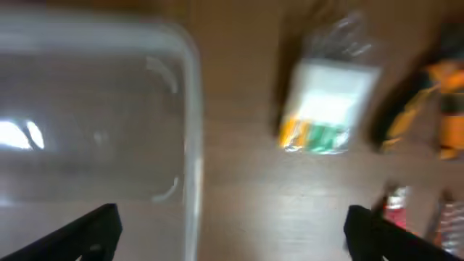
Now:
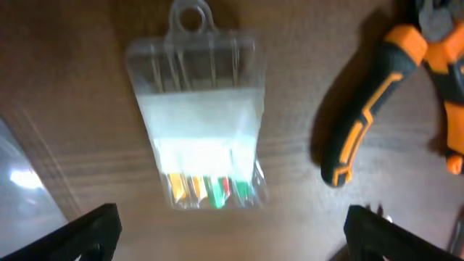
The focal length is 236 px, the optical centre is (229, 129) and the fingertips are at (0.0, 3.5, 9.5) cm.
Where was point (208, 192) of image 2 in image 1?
[316, 137]
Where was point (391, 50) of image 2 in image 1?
[424, 76]
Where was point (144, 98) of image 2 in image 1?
[313, 60]
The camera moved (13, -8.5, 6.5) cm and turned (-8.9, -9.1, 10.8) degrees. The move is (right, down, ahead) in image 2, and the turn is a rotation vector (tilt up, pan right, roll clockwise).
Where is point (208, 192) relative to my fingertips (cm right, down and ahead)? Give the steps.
Match in image 1: (316, 137)
Lens distortion: small
With the camera's turn undone = (316, 137) rotated by (8.9, 9.1, -10.8) degrees = (359, 78)
Shift in x = 359 - 208 = 151 px
Pixels from centre = 359 - 229 = 130 px
Depth = (focal length · move right - pixels from centre · move ahead) / shift = (236 · 13 - 130 · 6.5) / 151 = (3068 - 845) / 151 = 2223 / 151 = 14.7 cm
Right of the camera = (x - centre x) · depth / focal length = (208 - 229) · 14.7 / 236 = -1.3 cm
Down from the camera = (y - centre y) · depth / focal length = (192 - 129) · 14.7 / 236 = 3.9 cm
Offset = (right, down, depth) - fingertips = (-1.3, 3.9, 14.7) - (0.0, 3.5, 9.5) = (-1.3, 0.4, 5.2) cm
Between the fingers? no
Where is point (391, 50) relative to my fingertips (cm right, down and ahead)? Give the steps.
Match in image 1: (424, 76)
Lens distortion: small
With the camera's turn undone = (424, 76) rotated by (8.9, 9.1, -10.8) degrees = (493, -27)
Shift in x = 493 - 391 = 102 px
Pixels from centre = 493 - 229 = 264 px
Depth = (focal length · move right - pixels from centre · move ahead) / shift = (236 · 13 - 264 · 6.5) / 102 = (3068 - 1716) / 102 = 1352 / 102 = 13.3 cm
Right of the camera = (x - centre x) · depth / focal length = (391 - 229) · 13.3 / 236 = 9.1 cm
Down from the camera = (y - centre y) · depth / focal length = (50 - 129) · 13.3 / 236 = -4.5 cm
Offset = (right, down, depth) - fingertips = (9.1, -4.5, 13.3) - (0.0, 3.5, 9.5) = (9.1, -8.0, 3.8) cm
Between the fingers? no
